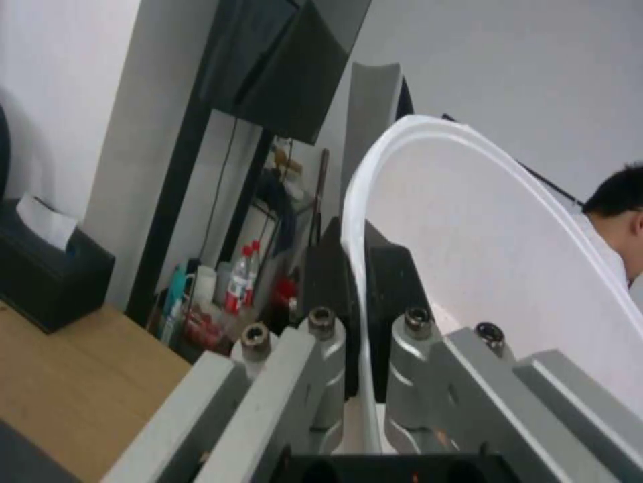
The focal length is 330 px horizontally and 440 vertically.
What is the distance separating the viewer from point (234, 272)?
116.9 centimetres

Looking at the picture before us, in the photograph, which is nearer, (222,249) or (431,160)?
(431,160)

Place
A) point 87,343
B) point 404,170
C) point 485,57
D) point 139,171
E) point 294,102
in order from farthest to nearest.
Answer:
point 485,57
point 294,102
point 139,171
point 87,343
point 404,170

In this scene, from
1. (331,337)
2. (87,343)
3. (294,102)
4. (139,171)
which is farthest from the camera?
(294,102)

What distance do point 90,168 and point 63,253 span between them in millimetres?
151

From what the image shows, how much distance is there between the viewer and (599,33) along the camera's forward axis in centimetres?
206.1

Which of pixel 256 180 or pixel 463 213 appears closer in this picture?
pixel 463 213

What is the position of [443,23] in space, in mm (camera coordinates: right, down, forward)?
(827, -1113, 2222)

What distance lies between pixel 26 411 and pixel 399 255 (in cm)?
59.9

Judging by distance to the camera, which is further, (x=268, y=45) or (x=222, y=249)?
(x=222, y=249)

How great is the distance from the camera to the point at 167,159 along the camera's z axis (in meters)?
0.858

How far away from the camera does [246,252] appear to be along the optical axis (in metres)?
1.156

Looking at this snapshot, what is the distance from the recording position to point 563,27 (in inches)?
82.29

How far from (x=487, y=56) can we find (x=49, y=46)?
7.709 ft

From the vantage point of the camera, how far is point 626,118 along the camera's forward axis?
208.1cm

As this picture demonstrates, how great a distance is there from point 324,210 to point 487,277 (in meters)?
2.456

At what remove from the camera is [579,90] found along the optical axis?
210.6 cm

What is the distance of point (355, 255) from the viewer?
11.3cm

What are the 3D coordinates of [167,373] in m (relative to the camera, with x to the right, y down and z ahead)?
(-0.314, 0.202, 0.654)

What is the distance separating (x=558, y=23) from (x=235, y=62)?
2.420 meters

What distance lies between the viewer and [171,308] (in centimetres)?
96.1

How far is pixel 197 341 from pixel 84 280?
342mm

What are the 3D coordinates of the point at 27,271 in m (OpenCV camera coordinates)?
(-0.510, 0.040, 0.557)
